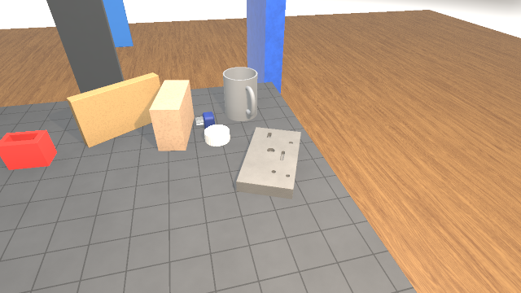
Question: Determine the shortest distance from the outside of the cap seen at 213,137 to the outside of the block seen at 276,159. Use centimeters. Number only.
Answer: 5.2

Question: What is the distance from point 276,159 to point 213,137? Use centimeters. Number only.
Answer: 14.5

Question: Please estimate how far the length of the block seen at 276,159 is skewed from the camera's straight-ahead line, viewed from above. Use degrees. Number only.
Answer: 10

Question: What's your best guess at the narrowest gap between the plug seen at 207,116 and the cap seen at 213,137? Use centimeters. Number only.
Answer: 1.1

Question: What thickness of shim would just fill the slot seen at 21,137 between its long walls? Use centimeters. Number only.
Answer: 2.2

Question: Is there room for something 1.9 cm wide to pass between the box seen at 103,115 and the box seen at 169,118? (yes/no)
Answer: no

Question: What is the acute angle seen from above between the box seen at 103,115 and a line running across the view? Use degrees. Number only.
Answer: 46

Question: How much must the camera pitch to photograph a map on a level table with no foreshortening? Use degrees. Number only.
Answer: 54

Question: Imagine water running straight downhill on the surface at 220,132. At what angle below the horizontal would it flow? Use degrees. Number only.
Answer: 1

